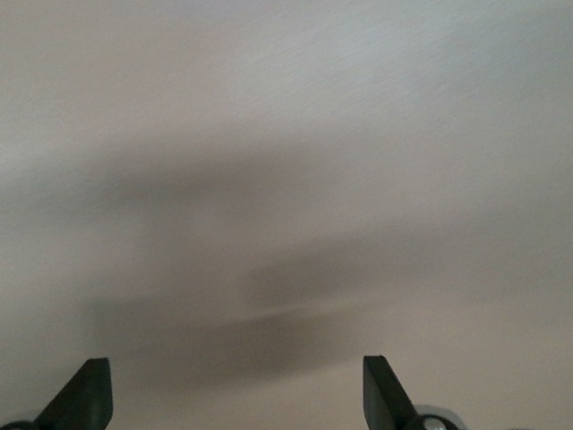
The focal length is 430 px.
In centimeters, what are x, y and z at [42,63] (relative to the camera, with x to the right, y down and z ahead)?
(-10.2, -6.3, 17.2)

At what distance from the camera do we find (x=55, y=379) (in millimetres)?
202

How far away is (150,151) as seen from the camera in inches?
7.18

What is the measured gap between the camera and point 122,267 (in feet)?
0.629

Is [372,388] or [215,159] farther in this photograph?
[215,159]

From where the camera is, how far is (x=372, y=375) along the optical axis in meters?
0.138

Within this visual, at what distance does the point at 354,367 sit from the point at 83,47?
188mm

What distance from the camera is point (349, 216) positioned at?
195mm

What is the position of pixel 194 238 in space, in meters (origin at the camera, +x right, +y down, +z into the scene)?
(-0.042, 0.011, 0.192)

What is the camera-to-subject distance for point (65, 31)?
6.72 inches

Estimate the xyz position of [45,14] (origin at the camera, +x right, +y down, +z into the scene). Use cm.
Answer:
(-9.9, -8.2, 16.9)

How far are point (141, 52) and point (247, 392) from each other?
16.3cm

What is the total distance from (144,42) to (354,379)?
18.0 centimetres

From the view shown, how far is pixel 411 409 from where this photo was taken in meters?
0.118

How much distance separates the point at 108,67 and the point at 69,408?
13.0cm

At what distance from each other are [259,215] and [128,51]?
8.9 cm

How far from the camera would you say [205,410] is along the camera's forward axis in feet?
0.688

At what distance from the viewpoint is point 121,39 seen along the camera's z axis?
17.3 centimetres

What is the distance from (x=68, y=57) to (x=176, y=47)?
46 mm
